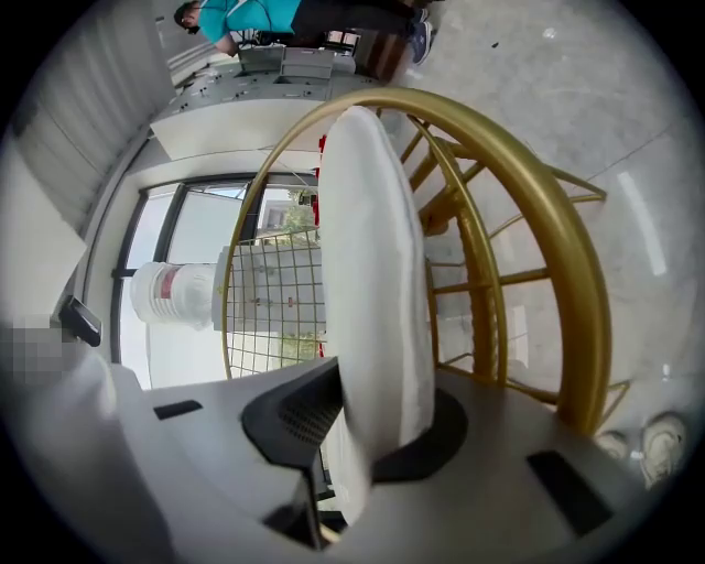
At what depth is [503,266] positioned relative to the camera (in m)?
0.39

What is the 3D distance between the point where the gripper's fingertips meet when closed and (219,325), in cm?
53.9

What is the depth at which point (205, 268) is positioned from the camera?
1.707 feet

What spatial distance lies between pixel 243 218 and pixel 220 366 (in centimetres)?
122.2

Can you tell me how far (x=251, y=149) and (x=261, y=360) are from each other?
1.57 m

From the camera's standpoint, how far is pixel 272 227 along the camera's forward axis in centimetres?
138.5

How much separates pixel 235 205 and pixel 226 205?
8.5 centimetres

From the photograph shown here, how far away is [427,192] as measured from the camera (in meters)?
0.67

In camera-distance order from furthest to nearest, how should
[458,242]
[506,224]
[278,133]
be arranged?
[278,133] > [458,242] > [506,224]

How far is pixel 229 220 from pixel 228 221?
0.049 feet

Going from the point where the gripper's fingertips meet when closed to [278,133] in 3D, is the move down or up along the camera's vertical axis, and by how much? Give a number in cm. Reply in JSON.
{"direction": "up", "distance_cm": 106.3}

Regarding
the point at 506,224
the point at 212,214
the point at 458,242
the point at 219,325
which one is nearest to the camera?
the point at 506,224

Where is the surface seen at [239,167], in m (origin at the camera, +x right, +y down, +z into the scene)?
(-1.002, -0.935, 1.090)

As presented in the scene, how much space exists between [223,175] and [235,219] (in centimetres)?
42.7

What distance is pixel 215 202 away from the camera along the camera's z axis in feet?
3.97

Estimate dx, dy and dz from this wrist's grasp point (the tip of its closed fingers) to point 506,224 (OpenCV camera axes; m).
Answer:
(0.427, -0.205, 0.260)

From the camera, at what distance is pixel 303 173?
1.29 metres

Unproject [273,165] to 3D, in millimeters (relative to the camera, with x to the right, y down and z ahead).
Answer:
(-700, -938, 1154)

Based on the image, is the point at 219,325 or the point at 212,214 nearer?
the point at 219,325

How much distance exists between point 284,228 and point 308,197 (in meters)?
0.49

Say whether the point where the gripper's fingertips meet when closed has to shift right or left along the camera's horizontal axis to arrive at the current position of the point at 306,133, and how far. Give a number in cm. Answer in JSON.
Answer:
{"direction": "left", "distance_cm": 34.8}

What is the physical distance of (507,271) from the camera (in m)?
0.37

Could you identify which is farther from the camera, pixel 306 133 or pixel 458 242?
pixel 306 133

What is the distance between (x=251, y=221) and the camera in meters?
1.14

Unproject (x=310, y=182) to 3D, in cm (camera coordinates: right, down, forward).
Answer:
(-43.8, -88.3, 138.7)

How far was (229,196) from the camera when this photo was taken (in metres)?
1.29
